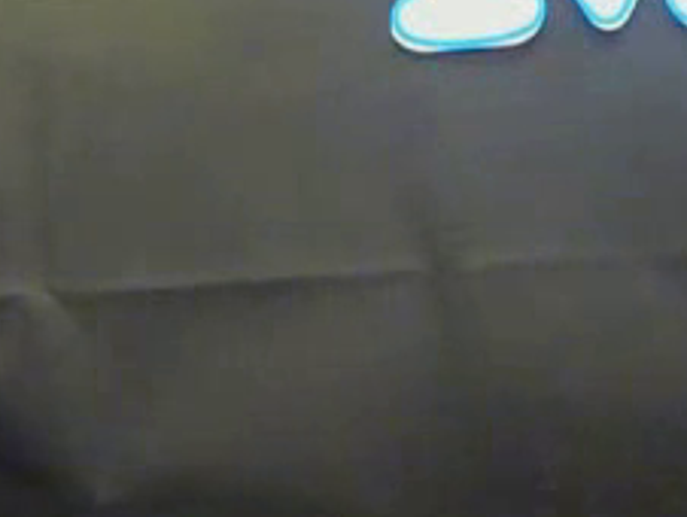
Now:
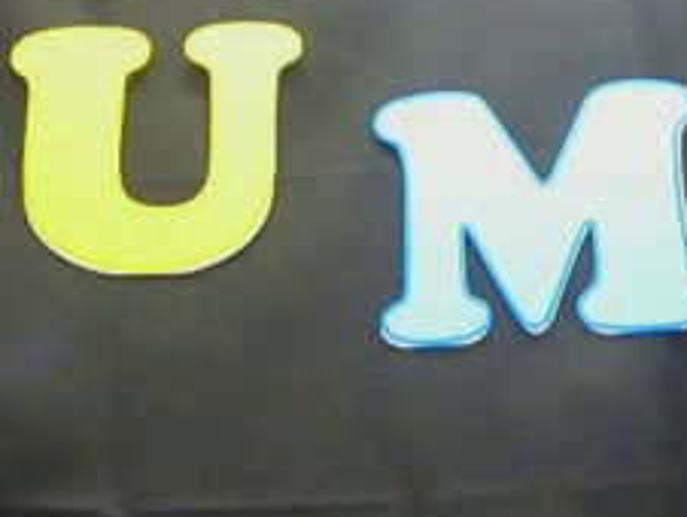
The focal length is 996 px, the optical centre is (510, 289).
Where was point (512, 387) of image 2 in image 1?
[574, 111]
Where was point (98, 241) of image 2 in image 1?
out of view
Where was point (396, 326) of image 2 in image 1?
[412, 23]
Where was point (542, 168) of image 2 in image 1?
out of view
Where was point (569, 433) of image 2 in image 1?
[656, 176]
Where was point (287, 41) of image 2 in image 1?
out of view
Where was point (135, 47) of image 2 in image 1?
out of view
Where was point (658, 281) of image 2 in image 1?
out of view
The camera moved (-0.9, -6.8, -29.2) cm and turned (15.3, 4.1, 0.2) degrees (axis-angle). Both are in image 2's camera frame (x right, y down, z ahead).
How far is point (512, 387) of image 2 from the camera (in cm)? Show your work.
Match in image 1: (574, 111)
Lens distortion: too large to triangulate
Depth ≈ 104.7 cm
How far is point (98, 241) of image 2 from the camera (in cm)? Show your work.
Match in image 1: out of view, so can't triangulate
Depth ≈ 101.8 cm
